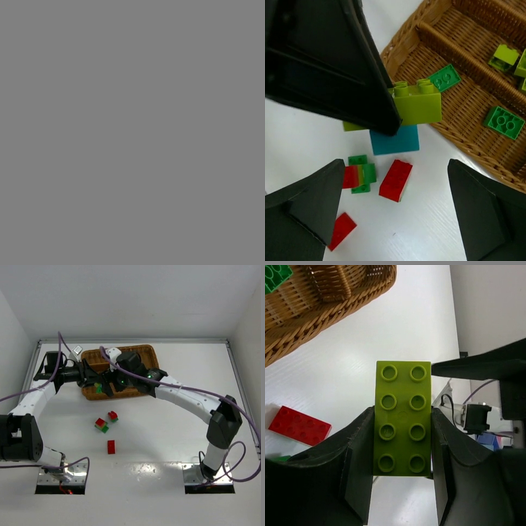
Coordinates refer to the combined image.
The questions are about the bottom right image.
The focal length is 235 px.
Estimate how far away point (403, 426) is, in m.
0.13
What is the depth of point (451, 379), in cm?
79.5
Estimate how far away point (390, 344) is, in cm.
48.9
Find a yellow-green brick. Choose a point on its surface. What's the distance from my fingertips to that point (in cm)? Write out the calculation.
Where the fingertips would meet: at (403, 411), depth ~ 14.9 cm
Yellow-green brick: at (403, 418), depth ~ 13.2 cm
Forward = object depth - fingertip depth = 13.2 - 14.9 = -1.7 cm
Right of the fingertips ~ 0.1 cm
Down from the fingertips ~ 0.2 cm
Straight-line distance = sqrt(forward**2 + right**2 + down**2) = sqrt((-1.7)**2 + 0.1**2 + 0.2**2) = 1.7 cm
